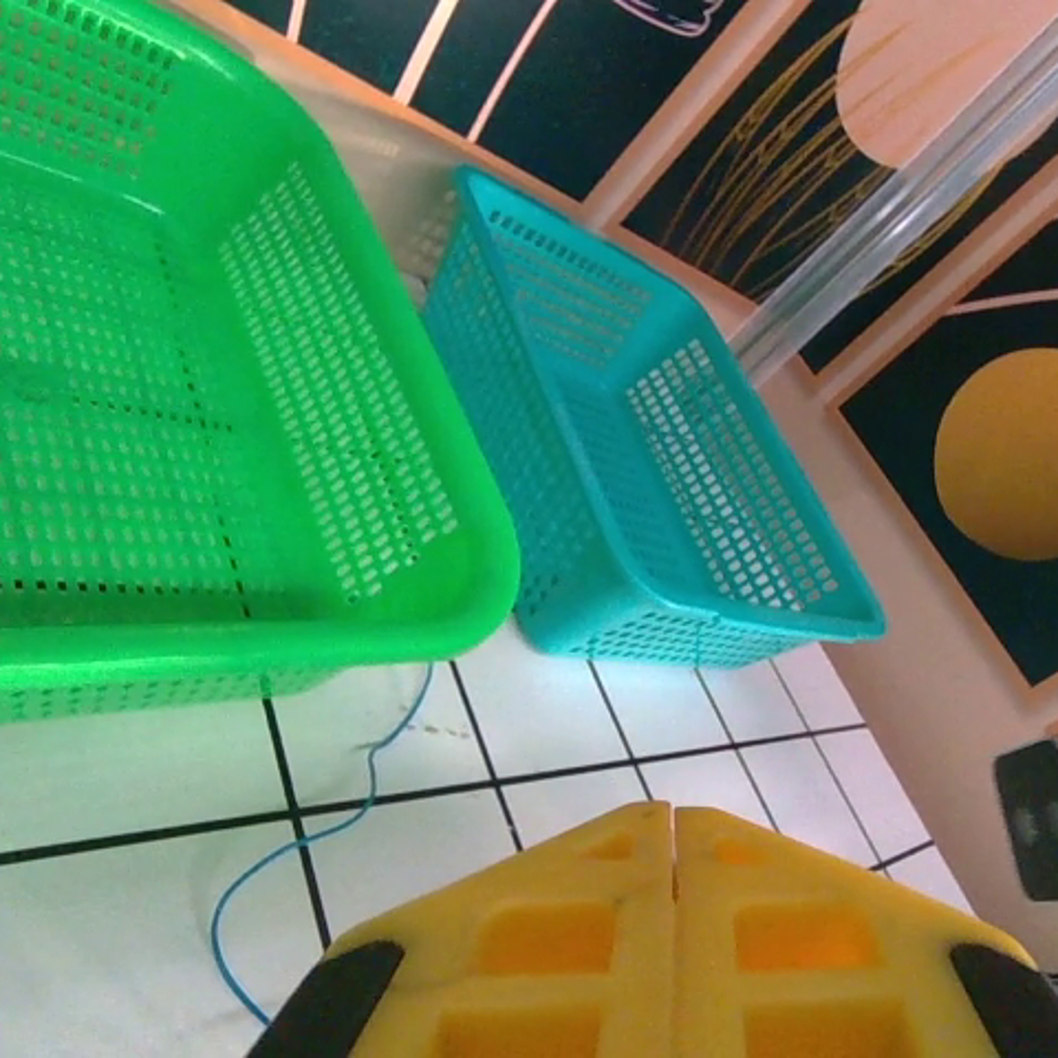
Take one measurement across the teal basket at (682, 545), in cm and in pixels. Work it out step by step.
True span ≈ 34.1 cm
Edges: (458, 196), (729, 666)
Span in the image = √((729 - 458)² + (666 - 196)²) = 543 px
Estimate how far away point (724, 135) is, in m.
0.666
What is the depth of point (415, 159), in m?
0.572
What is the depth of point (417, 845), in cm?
35.7
